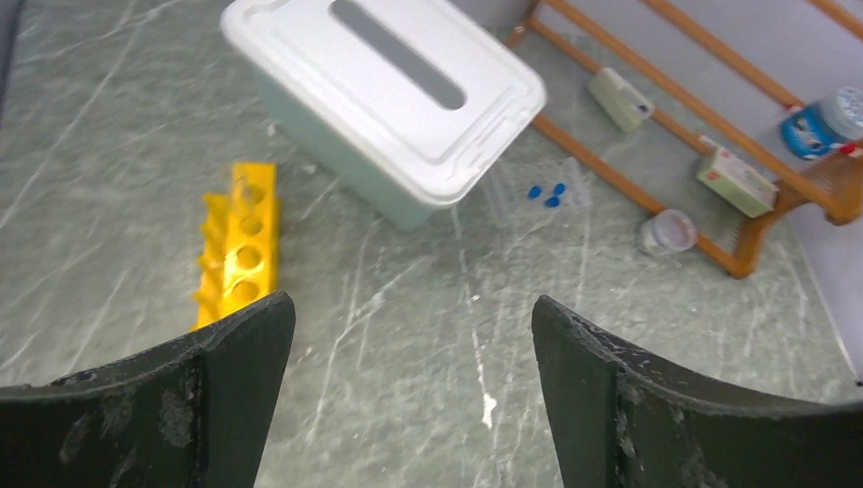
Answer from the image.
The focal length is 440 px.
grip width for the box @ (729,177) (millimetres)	60
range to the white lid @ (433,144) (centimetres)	41.7
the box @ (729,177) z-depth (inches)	25.9
